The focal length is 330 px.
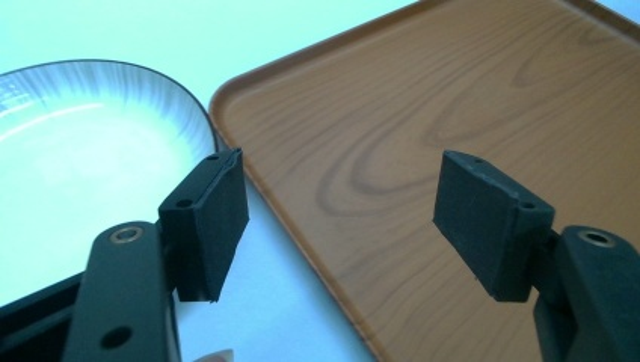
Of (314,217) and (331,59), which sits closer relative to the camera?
(314,217)

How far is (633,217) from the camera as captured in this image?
215mm

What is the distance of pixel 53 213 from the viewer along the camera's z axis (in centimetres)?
18.9

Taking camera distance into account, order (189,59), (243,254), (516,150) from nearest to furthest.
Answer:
(243,254) → (516,150) → (189,59)

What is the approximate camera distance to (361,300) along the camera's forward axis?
177 millimetres

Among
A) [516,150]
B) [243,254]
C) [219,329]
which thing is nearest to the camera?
[219,329]

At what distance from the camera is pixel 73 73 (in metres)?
0.21

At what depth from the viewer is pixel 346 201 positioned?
208 mm

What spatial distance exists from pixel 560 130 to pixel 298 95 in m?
0.20

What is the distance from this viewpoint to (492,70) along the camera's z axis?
0.28 metres

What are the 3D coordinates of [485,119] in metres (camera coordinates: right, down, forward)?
(0.126, -0.047, 0.250)

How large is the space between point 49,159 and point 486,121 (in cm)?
30.3

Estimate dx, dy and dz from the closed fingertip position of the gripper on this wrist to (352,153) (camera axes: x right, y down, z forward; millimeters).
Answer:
(18, -15, 119)

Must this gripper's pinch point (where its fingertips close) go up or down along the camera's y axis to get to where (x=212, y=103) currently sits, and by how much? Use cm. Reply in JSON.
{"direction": "up", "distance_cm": 4.9}

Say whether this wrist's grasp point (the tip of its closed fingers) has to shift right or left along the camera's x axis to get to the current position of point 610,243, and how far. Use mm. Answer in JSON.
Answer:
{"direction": "right", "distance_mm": 56}

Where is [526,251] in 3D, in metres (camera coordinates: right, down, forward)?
(0.049, 0.017, 0.077)

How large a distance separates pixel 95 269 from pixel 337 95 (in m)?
0.21

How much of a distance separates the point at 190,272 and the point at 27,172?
0.20m

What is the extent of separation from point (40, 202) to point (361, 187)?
194mm

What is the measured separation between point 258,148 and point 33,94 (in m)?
0.15

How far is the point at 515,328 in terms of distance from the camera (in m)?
0.18

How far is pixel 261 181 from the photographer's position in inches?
8.28

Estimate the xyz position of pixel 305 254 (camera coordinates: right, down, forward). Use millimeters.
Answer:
(-8, 40, 180)

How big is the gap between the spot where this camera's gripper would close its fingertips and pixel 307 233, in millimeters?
95

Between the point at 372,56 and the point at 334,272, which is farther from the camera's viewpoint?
the point at 372,56

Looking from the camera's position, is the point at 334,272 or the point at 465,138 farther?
the point at 465,138

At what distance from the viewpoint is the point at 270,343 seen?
0.541 feet
